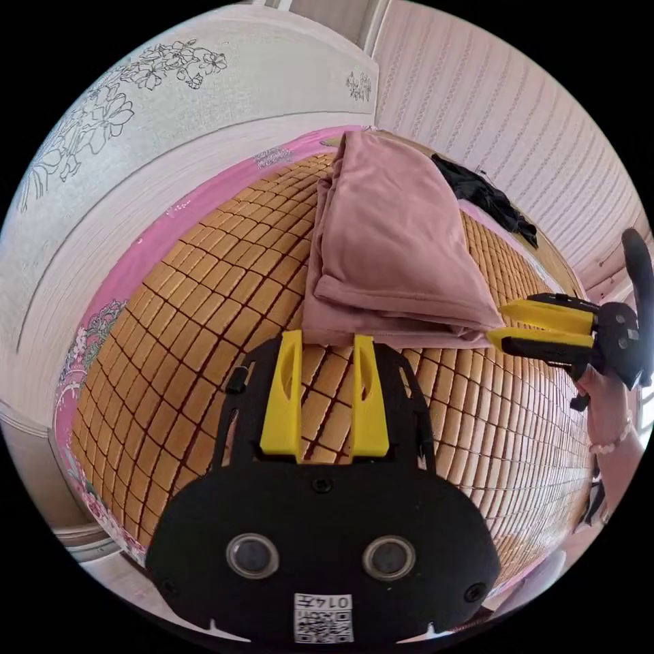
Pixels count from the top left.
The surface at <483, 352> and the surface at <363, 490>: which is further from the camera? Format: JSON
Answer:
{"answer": "surface at <483, 352>"}
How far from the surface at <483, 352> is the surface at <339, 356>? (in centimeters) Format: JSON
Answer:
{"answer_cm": 22.3}
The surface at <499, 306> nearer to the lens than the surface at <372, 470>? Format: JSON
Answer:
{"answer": false}
